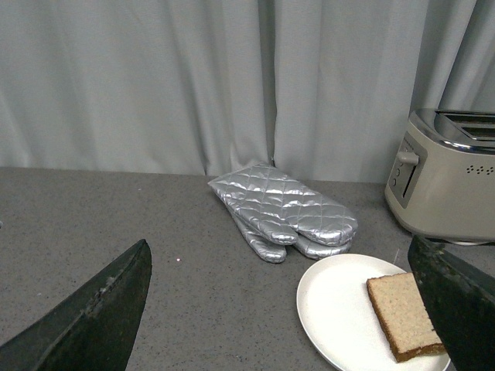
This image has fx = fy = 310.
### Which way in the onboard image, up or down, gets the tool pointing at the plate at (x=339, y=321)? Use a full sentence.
As shown by the wrist cam, the gripper reaches the plate in aim by moving down.

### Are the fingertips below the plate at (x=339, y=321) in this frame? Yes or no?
No.

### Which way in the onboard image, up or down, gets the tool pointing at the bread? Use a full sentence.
As shown by the wrist cam, the gripper reaches the bread in aim by moving down.

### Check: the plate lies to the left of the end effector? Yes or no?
No.

